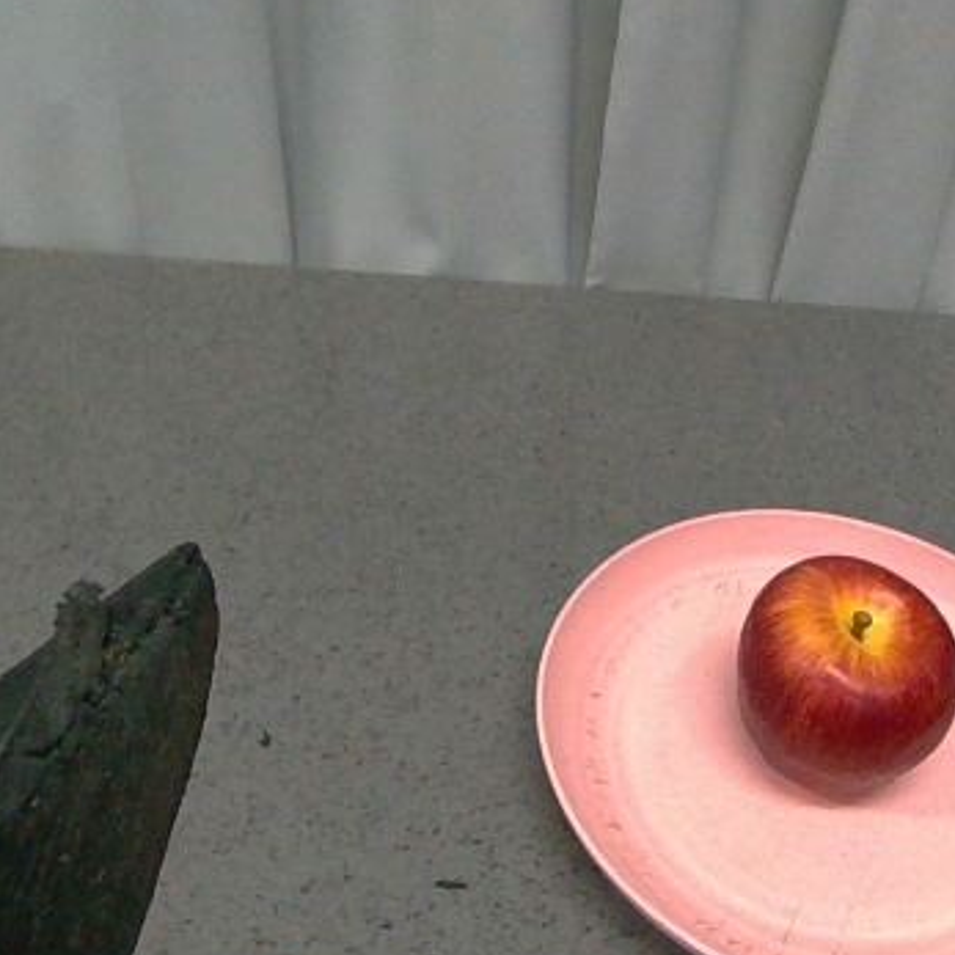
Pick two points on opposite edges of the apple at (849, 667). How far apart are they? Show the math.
Real size ≈ 8.6 cm
Edges: (849, 557), (849, 799)
Size in the image = 799 - 557 = 242 px
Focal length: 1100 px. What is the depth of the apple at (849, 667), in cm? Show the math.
Depth = focal length * real size / size in the image = 1100 * 8.6 / 242 = 39.1 cm
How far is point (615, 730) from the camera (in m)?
0.43
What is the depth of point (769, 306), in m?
0.74
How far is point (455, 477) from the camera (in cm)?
56.8
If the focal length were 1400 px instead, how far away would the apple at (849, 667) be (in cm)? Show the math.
Depth = focal length * real size / size in the image = 1400 * 8.6 / 242 = 49.8 cm
